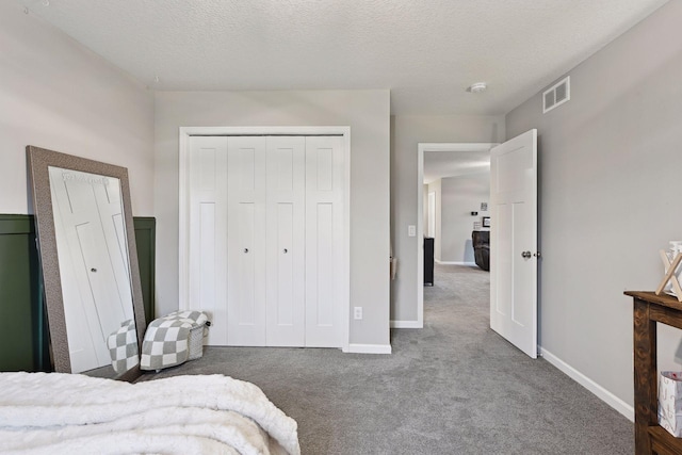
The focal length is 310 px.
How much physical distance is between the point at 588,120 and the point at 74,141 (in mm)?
3611

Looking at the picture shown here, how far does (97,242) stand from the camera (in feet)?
7.02

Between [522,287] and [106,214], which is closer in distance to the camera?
[106,214]

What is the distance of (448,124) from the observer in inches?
138

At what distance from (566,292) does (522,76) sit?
179 cm

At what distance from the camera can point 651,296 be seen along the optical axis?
1.35 metres

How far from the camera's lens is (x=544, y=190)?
8.95 ft

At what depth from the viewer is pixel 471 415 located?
1.90 meters

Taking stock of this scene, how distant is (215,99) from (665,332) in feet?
12.0

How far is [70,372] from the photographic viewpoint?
185 cm

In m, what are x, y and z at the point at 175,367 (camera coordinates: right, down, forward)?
(-1.35, 1.14, 2.49)

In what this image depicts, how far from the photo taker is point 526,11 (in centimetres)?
174

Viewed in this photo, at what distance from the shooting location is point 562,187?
2490 millimetres

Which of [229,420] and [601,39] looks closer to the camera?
[229,420]

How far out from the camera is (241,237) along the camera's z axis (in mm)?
2900

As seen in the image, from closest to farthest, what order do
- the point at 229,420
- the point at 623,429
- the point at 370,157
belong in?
the point at 229,420 < the point at 623,429 < the point at 370,157

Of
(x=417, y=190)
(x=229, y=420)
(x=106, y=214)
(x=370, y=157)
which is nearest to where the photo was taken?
(x=229, y=420)

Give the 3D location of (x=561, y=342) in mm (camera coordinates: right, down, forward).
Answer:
(1794, 938, 2492)

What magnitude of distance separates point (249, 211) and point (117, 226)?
1023 mm

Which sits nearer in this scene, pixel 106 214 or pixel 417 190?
pixel 106 214

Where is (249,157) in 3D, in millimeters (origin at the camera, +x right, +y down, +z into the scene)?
(-862, -665, 2891)

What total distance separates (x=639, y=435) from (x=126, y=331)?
3.12 metres

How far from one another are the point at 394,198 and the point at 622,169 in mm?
1981
